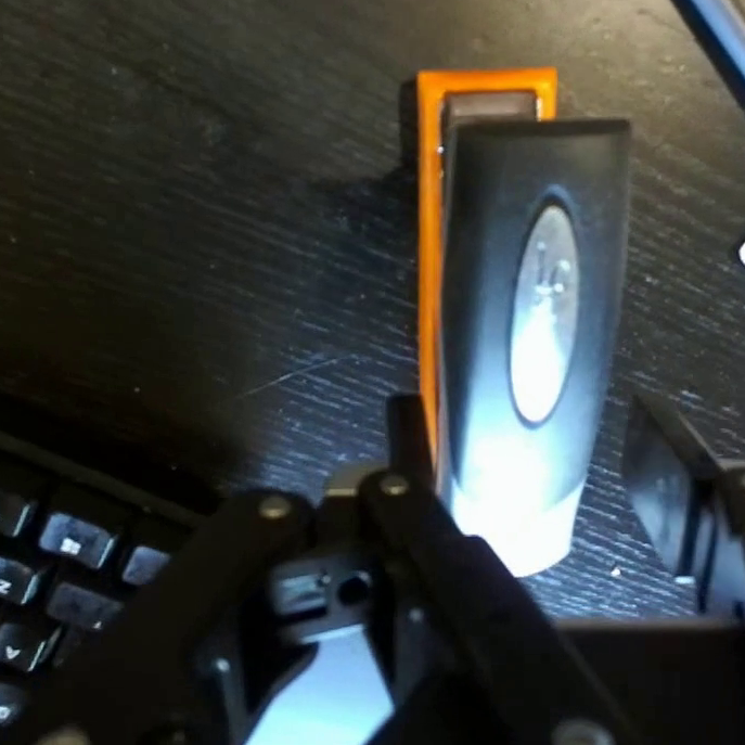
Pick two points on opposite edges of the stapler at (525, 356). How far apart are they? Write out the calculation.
Physical size ≈ 12.2 cm
Edges: (523, 70), (527, 574)
Size in pixels = √((527 − 523)² + (574 − 70)²) = 504 px
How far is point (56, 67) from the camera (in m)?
0.203
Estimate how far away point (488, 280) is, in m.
0.144
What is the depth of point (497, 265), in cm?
14.2
